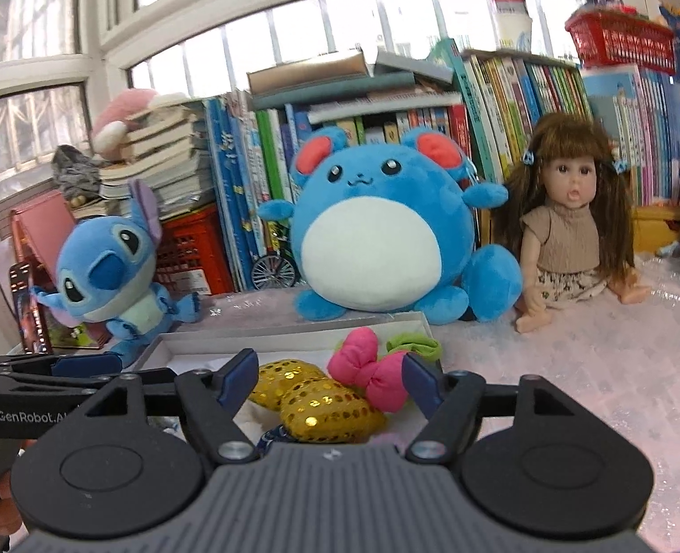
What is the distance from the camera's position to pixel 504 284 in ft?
0.992

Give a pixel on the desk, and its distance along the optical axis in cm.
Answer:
[559,348], 27.4 cm

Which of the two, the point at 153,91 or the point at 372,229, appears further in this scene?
the point at 153,91

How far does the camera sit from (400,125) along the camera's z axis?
0.401 metres

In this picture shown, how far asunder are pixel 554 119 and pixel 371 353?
0.317m

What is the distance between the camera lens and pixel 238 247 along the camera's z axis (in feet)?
1.546

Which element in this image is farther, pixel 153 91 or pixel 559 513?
pixel 153 91

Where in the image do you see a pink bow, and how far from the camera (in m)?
[368, 370], 0.221 m

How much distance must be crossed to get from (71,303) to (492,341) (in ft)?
1.570

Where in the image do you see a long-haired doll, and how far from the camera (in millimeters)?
(564, 232), 313 millimeters

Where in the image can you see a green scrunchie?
(417,345)

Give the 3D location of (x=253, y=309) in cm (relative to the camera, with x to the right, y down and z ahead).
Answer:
(-11.6, 4.4, 43.3)

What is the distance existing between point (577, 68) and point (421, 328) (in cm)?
46.4

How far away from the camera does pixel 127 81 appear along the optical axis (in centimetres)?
57.8

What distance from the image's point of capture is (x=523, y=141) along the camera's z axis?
0.403 m

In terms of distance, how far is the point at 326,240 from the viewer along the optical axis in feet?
1.060

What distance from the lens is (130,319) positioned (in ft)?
1.171

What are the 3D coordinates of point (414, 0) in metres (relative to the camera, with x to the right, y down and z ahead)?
(0.159, -0.575, 0.497)

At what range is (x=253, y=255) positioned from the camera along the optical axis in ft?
1.559

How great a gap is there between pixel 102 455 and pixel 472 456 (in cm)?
7.1

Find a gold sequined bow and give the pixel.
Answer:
(310,400)
